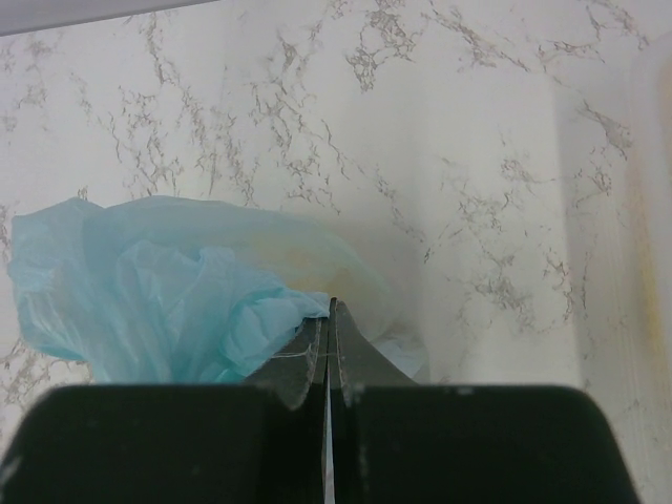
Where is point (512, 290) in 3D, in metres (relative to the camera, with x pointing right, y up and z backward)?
(0.138, -0.029, -0.315)

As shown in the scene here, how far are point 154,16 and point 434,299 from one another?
0.452 meters

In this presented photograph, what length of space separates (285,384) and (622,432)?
304 mm

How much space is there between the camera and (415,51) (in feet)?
1.266

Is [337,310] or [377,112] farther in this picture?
[377,112]

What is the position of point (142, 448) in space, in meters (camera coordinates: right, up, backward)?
(-0.014, -0.015, -0.031)

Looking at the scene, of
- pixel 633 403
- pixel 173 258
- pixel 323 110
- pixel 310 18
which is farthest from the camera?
pixel 310 18

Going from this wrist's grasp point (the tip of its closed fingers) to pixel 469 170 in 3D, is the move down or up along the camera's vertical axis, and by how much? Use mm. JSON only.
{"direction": "up", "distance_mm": 90}

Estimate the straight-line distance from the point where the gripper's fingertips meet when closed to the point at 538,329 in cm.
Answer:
22.2

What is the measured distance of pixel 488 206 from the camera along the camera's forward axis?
1.100 feet

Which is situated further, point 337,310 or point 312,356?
point 337,310

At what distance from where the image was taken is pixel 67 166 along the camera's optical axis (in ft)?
1.471

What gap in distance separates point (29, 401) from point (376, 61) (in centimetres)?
46.5

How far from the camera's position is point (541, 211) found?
32.5cm

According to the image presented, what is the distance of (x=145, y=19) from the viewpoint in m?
0.477

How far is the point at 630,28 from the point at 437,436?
447mm

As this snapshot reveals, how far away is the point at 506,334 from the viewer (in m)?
0.309

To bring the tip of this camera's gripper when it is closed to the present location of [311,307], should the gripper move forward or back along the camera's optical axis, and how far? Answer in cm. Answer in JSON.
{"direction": "back", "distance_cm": 2.7}

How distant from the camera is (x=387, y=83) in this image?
0.384 metres

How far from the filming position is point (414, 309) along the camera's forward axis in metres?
0.329

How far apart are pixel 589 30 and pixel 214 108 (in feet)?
1.165

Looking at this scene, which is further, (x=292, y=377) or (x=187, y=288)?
(x=187, y=288)

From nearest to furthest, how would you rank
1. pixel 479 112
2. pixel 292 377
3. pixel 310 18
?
pixel 292 377, pixel 479 112, pixel 310 18

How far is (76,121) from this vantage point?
0.463 metres

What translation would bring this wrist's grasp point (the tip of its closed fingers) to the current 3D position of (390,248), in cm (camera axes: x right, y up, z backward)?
(4.9, 2.5, -19.6)

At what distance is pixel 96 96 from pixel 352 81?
0.299 m

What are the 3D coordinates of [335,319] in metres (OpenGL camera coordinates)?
(0.000, -0.020, -0.122)
